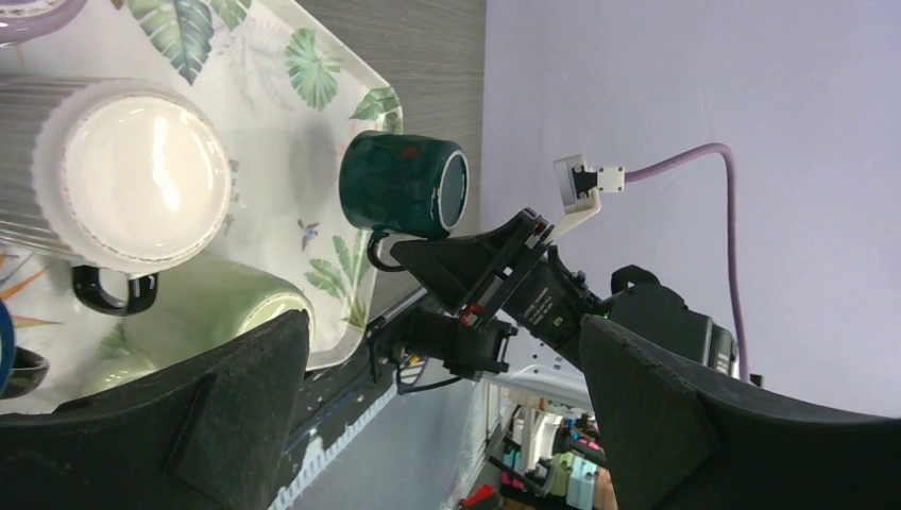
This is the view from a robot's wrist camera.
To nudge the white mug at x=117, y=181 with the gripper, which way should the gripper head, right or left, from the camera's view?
left
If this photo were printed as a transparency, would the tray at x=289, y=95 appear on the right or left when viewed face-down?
right
